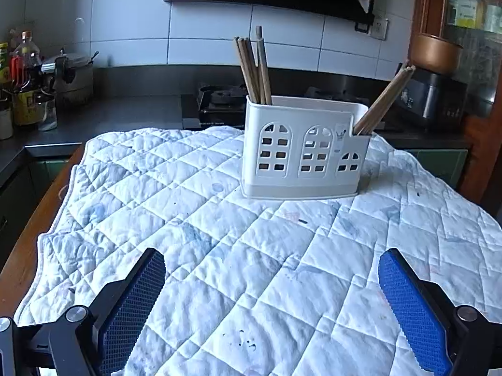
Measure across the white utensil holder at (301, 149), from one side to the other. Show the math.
True size ≈ 15.7 cm
Opposite edges: (302, 198), (310, 98)
Size in the image = √((310 − 302)² + (198 − 98)²) = 100 px
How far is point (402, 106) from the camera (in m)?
1.137
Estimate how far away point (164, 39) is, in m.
1.049
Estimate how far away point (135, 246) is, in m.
0.319
